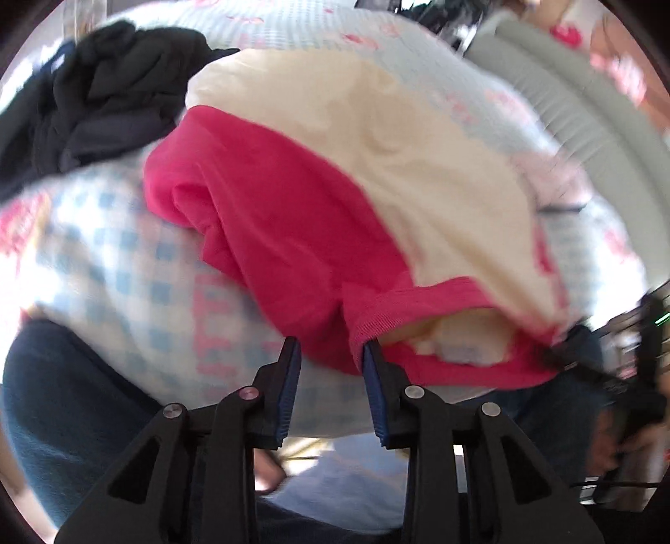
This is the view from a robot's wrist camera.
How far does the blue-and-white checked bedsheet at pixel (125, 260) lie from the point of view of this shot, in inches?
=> around 5.6 inches
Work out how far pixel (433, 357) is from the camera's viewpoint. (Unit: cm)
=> around 15.6 centimeters
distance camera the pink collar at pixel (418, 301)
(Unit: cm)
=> around 11.8 centimeters
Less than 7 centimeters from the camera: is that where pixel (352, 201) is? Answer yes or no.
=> no
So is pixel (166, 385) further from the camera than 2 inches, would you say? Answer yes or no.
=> yes
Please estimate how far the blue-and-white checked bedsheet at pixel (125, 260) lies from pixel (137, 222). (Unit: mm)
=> around 32 millimeters
